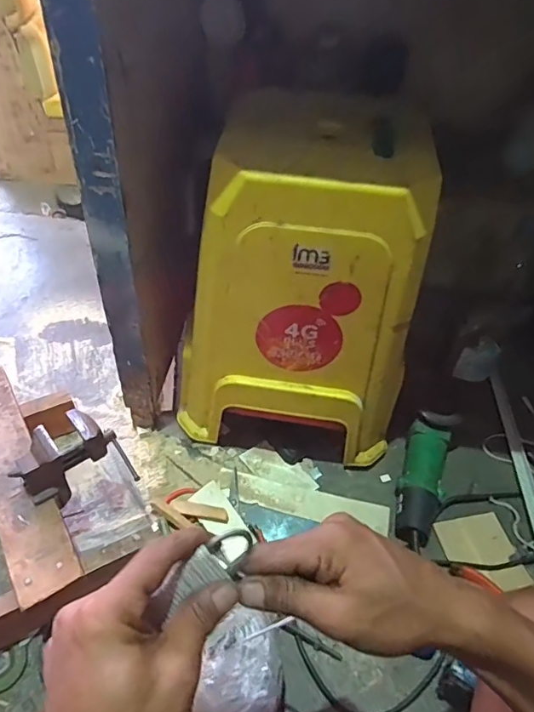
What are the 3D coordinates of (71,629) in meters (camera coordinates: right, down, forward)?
(-0.102, 0.143, 0.240)

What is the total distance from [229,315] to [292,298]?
0.096 meters

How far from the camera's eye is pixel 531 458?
88.6cm

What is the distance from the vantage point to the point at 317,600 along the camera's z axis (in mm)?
283

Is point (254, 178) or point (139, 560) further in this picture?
point (254, 178)

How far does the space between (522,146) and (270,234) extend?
1.635 feet

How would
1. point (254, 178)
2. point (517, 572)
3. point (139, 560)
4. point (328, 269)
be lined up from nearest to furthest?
1. point (139, 560)
2. point (254, 178)
3. point (328, 269)
4. point (517, 572)

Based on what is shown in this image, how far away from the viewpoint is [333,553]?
28.9 centimetres

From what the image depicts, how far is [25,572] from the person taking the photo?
0.570m

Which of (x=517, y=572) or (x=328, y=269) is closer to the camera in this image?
(x=328, y=269)

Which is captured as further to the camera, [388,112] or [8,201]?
[8,201]

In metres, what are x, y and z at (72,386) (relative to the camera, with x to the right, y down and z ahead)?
(-0.377, 0.060, 0.919)

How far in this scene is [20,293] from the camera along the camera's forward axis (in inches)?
42.25

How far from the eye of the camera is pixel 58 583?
0.567 metres

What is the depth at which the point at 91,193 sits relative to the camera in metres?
0.552

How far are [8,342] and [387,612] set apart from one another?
3.076 feet

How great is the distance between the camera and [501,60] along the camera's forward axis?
75.2cm

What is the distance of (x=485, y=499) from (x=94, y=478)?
2.144 ft

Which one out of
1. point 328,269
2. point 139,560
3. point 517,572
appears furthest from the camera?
point 517,572

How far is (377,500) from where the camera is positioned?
2.642 ft

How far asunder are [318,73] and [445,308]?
0.631 meters

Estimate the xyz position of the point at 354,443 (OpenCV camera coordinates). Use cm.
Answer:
(14.2, 14.5, 80.6)
